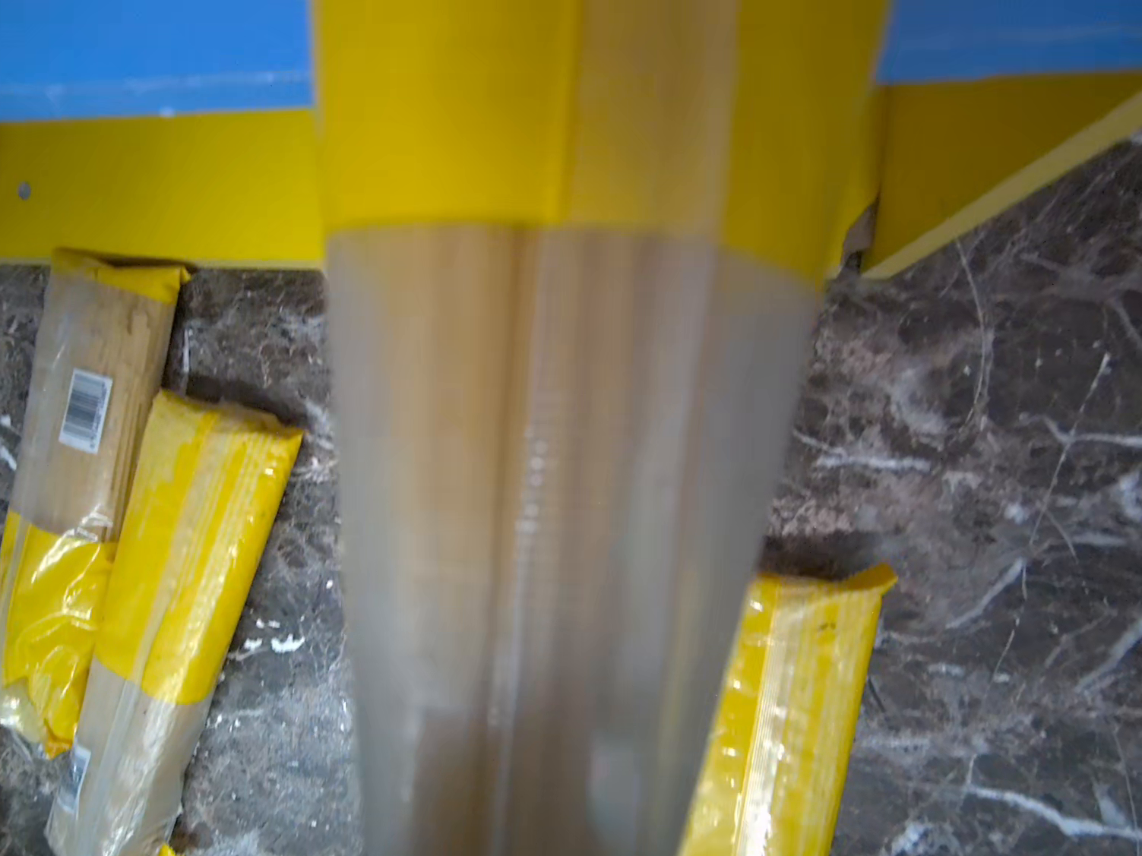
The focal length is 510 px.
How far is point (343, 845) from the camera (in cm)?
29.2
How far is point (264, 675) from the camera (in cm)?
29.7
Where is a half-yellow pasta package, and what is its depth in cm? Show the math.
Location: (103, 333)
Endpoints: (7, 726), (119, 267)
Size in the image = sqrt((119 - 7)^2 + (726 - 267)^2) = 472 px
Actual size ≈ 25.3 cm
Distance from the camera = focal length * actual size / size in the image = 510 * 25.3 / 472 = 27.3 cm
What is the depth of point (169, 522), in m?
0.270
